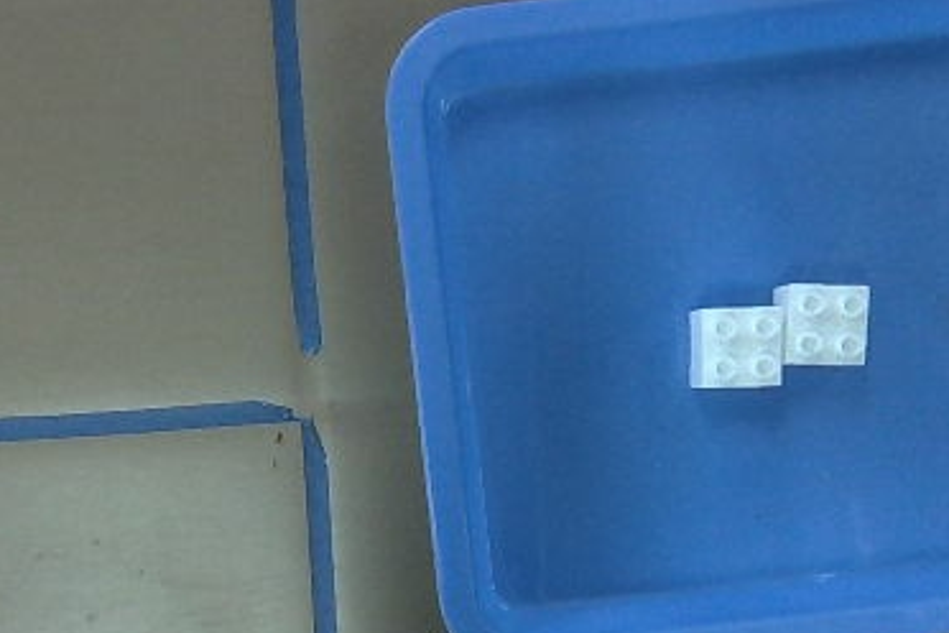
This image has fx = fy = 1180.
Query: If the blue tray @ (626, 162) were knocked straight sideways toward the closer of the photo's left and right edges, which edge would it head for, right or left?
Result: Right.
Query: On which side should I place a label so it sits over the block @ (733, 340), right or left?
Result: Right.
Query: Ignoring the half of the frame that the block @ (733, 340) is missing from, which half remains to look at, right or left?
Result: Right.
